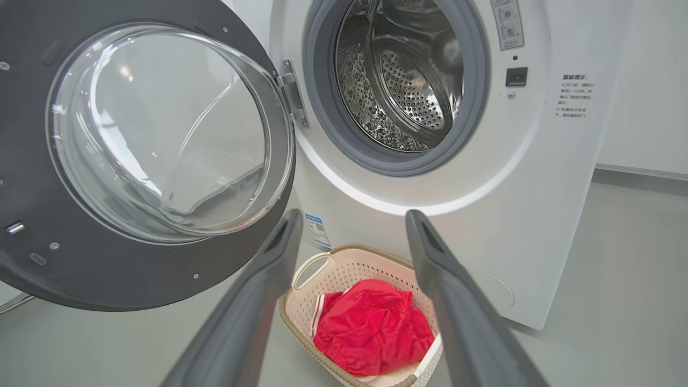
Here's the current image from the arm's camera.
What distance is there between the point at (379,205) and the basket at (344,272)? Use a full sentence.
The distance separating the point at (379,205) and the basket at (344,272) is roughly 180 mm.
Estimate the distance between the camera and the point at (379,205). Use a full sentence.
Seen from the camera, the point at (379,205) lies at a depth of 554 mm.
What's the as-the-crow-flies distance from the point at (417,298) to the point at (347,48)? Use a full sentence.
Going straight from the point at (417,298) to the point at (347,48) covers 510 mm.
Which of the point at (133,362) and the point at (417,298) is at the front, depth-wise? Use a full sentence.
Between the point at (417,298) and the point at (133,362), the nearer to the camera turns out to be the point at (417,298).
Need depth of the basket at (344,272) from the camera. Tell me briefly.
The basket at (344,272) is at a depth of 613 mm.
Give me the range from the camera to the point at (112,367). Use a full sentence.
The image puts the point at (112,367) at a depth of 648 mm.
